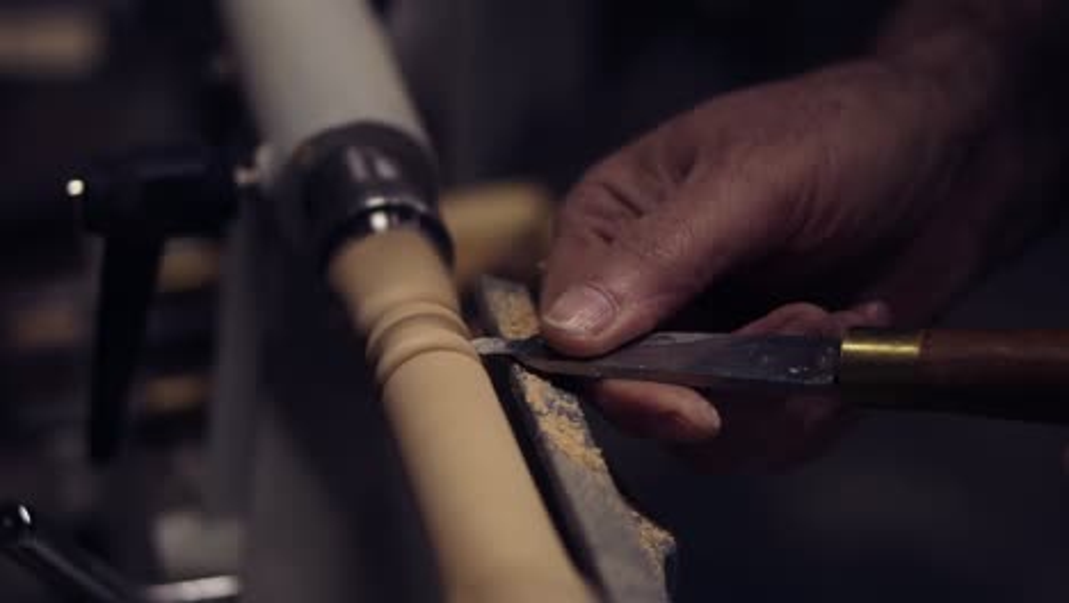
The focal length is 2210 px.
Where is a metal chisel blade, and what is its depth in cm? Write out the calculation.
Position in the image: (693, 359)
Edge pixels: (478, 350), (834, 364)
Apparent span = √((834 - 478)² + (364 - 350)²) = 356 px
Actual span ≈ 9.5 cm
Distance from the camera = focal length × actual span / apparent span = 2210 × 9.5 / 356 = 59.0 cm
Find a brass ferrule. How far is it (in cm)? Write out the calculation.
Position in the image: (880, 357)
Edge pixels: (841, 362), (919, 350)
Apparent span = √((919 - 841)² + (362 - 350)²) = 79 px
Actual span ≈ 2.0 cm
Distance from the camera = focal length × actual span / apparent span = 2210 × 2.0 / 79 = 55.9 cm
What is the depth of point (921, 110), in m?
0.750
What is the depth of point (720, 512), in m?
0.896
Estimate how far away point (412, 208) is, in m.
0.627
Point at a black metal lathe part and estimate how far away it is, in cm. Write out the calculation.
Position in the image: (135, 259)
Edge pixels: (90, 455), (172, 149)
Apparent span = √((172 - 90)² + (455 - 149)²) = 317 px
Actual span ≈ 9.7 cm
Distance from the camera = focal length × actual span / apparent span = 2210 × 9.7 / 317 = 67.6 cm
